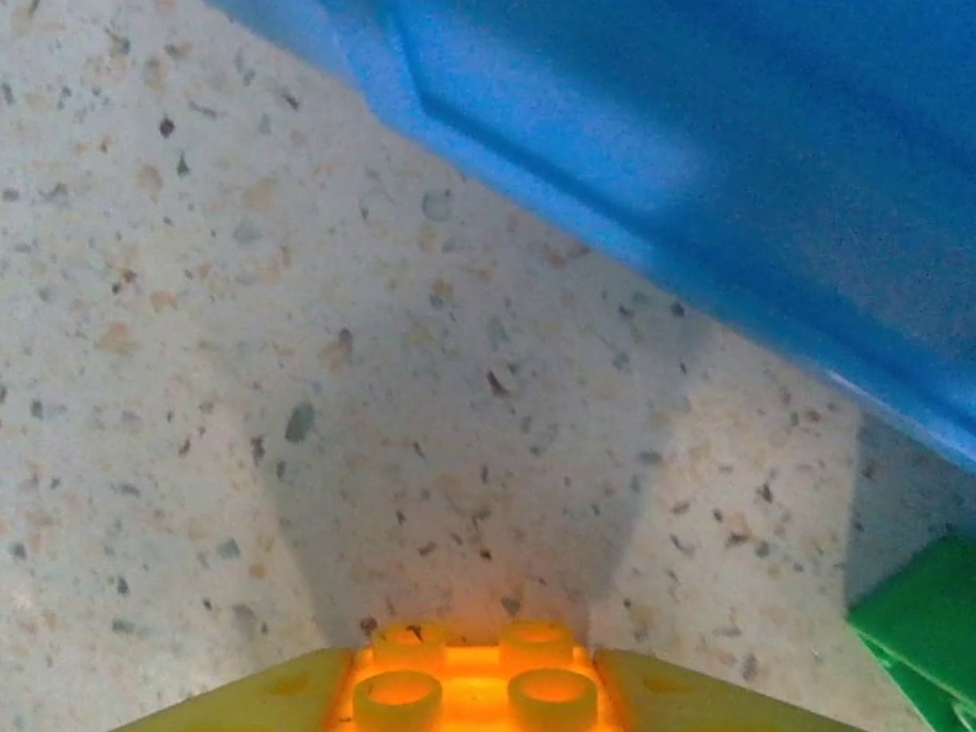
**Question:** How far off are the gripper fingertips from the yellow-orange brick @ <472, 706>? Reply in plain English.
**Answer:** Measured from the fingertips, the yellow-orange brick @ <472, 706> is 0.02 metres away.

